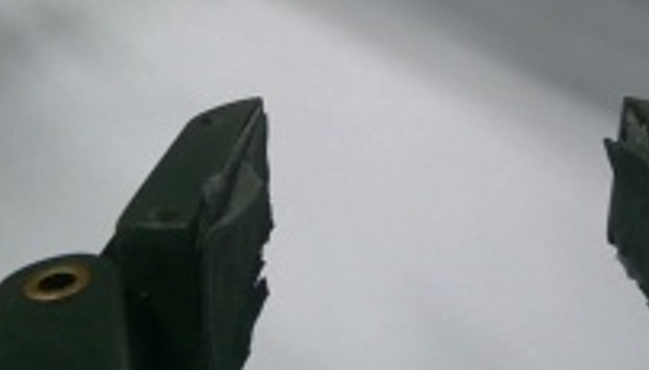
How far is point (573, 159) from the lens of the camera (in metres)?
0.23

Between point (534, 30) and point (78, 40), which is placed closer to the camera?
point (534, 30)

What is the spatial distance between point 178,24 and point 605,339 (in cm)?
27.0

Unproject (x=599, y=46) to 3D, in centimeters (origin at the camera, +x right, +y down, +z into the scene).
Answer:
(10.2, -5.1, 24.7)

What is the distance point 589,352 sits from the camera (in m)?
0.21

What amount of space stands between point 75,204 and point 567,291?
23.8cm

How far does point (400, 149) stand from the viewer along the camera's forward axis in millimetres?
271

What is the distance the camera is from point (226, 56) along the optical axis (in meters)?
0.35

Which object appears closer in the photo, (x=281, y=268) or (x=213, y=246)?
(x=213, y=246)

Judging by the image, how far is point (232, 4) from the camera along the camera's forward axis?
362 millimetres

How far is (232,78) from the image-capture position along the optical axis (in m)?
0.34

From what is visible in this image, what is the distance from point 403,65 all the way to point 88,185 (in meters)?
0.17

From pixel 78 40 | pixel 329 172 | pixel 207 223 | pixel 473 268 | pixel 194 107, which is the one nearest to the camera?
pixel 207 223

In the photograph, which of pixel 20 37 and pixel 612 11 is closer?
pixel 612 11

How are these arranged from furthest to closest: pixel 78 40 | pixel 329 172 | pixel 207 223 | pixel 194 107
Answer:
pixel 78 40
pixel 194 107
pixel 329 172
pixel 207 223

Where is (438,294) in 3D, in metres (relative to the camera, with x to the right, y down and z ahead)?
(0.039, 0.036, 0.239)

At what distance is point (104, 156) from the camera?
356 mm

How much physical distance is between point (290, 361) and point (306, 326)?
0.043 feet

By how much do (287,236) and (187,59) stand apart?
128mm

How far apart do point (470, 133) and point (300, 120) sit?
0.08 metres

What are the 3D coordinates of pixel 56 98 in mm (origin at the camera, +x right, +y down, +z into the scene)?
(-149, -49, 399)

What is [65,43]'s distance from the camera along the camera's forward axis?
42.1 centimetres

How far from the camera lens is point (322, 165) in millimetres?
287
